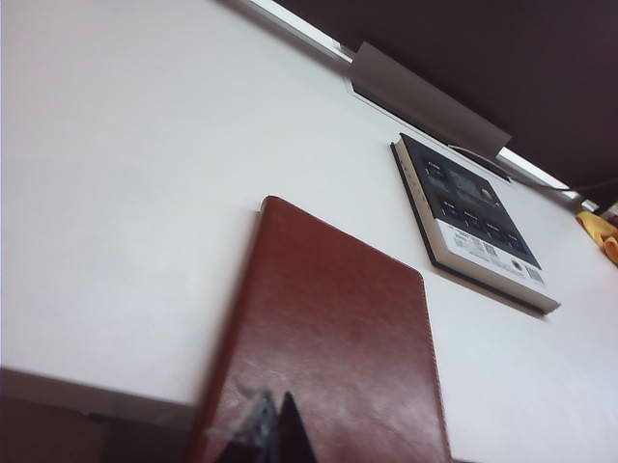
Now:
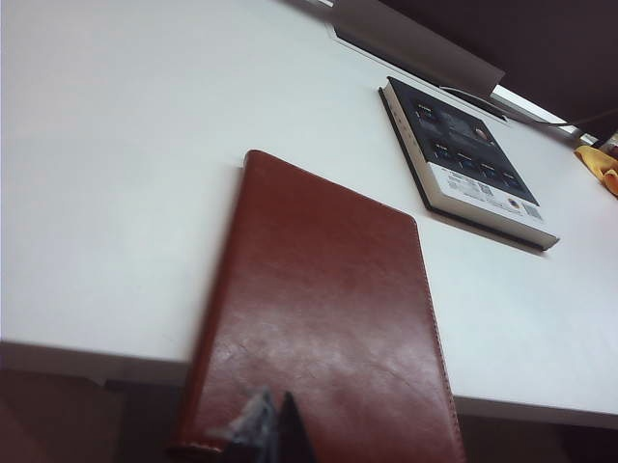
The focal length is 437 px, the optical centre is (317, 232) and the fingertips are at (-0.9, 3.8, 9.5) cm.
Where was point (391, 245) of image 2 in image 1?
[398, 300]
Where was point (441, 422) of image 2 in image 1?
out of view
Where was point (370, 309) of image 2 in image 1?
[376, 364]
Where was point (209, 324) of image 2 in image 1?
[218, 369]
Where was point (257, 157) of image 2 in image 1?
[274, 203]
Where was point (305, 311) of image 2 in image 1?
[313, 361]
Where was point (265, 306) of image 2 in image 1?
[274, 354]
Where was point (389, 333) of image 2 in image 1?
[393, 390]
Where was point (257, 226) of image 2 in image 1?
[271, 272]
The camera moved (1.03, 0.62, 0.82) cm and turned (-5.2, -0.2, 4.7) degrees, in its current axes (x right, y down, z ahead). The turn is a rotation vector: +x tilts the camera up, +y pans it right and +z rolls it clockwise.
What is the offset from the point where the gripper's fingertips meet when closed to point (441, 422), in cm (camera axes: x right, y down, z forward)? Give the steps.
Same point in image 1: out of view, so can't triangulate
Depth ≈ 23.5 cm
Right of the camera = (x - centre x) × depth / focal length = (441 - 317) × 23.5 / 437 = 6.7 cm
Down from the camera = (y - centre y) × depth / focal length = (422 - 232) × 23.5 / 437 = 10.2 cm
Offset = (right, down, depth) - fingertips = (6.7, 10.2, 23.5) - (-0.9, 3.8, 9.5) = (7.6, 6.4, 14.0) cm
Would closing now pinch that exact spot? no
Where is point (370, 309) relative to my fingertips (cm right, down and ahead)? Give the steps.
Same point in image 1: (376, 364)
Lens distortion: small
Without the rotation = (376, 364) rotated by (5.2, 0.2, -4.7) degrees = (385, 317)
Shift in x = 385 - 370 = 15 px
Pixels from centre = 385 - 317 = 68 px
Depth = (focal length × move right - pixels from centre × move ahead) / shift = (437 × 1.03 - 68 × 0.82) / 15 = (450.11 - 55.76) / 15 = 394.35 / 15 = 26.3 cm
Right of the camera = (x - centre x) × depth / focal length = (370 - 317) × 26.3 / 437 = 3.2 cm
Down from the camera = (y - centre y) × depth / focal length = (309 - 232) × 26.3 / 437 = 4.6 cm
Offset = (right, down, depth) - fingertips = (3.2, 4.6, 26.3) - (-0.9, 3.8, 9.5) = (4.1, 0.8, 16.8) cm
Would closing now pinch that exact spot? no
